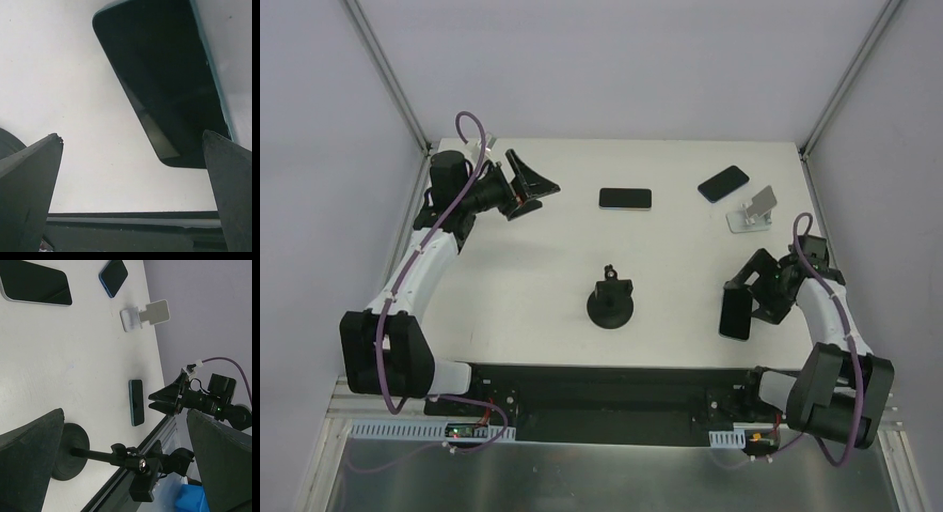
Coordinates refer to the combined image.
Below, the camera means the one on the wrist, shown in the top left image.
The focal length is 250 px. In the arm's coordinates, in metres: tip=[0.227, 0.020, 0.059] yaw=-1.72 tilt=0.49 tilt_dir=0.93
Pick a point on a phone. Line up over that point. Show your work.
Phone: pixel (162, 72)
Going straight down, the gripper lands at: (158, 97)
Gap right in the picture ≈ 0.003 m
Gap up in the picture ≈ 0.023 m
Picture right, in the arm's axes = (cos(yaw), sin(yaw)) = (cos(-1.72), sin(-1.72)) = (-0.149, -0.989)
Picture up, in the arm's axes = (-sin(yaw), cos(yaw)) = (0.989, -0.149)
Move = gap right * picture right + gap up * picture up = 0.003 * (-0.149, -0.989) + 0.023 * (0.989, -0.149) = (0.022, -0.006) m
Target = tip + move = (0.227, 0.020) + (0.022, -0.006) = (0.249, 0.014) m
Distance to move = sqrt(0.022^2 + (-0.006)^2) = 0.023 m
Lined up before the move (within 0.02 m)? 0.023 >= 0.02, so no
